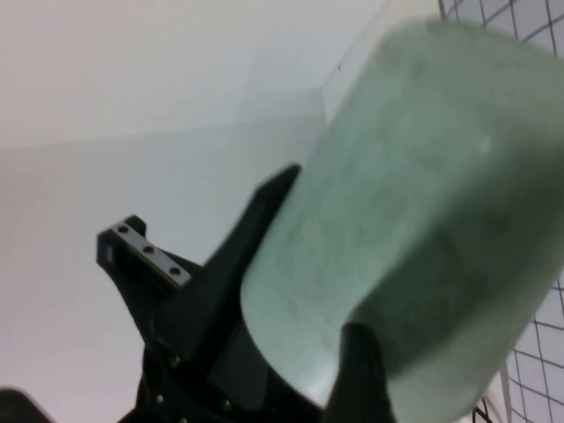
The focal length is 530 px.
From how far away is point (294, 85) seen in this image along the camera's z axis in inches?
42.79

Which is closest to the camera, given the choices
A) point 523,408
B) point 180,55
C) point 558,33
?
point 558,33

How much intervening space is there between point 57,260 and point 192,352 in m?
1.057

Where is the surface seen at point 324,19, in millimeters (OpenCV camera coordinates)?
(77, -304, 822)

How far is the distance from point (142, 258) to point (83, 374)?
0.992m

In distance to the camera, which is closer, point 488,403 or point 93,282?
point 488,403

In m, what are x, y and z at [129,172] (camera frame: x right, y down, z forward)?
(-0.323, -0.101, 1.186)

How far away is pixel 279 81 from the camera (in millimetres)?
1047

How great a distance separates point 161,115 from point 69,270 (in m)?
0.385

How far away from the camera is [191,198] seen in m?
1.218

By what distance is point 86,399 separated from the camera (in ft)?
3.655

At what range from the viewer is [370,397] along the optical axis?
0.281 feet

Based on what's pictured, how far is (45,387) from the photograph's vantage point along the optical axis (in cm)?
110.4

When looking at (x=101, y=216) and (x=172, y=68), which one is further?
(x=101, y=216)

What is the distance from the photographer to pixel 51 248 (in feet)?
3.720

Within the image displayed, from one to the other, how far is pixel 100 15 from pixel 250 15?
20.5 centimetres

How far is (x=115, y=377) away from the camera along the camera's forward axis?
1.137m

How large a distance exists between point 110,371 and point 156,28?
72.8 centimetres

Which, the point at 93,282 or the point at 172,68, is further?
the point at 93,282

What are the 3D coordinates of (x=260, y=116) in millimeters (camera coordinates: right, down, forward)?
(-33, -235, 1235)

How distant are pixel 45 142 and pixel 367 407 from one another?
1181 millimetres

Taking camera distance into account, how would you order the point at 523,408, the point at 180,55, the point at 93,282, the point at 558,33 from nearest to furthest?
the point at 558,33
the point at 523,408
the point at 180,55
the point at 93,282

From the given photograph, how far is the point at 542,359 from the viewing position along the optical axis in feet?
1.760
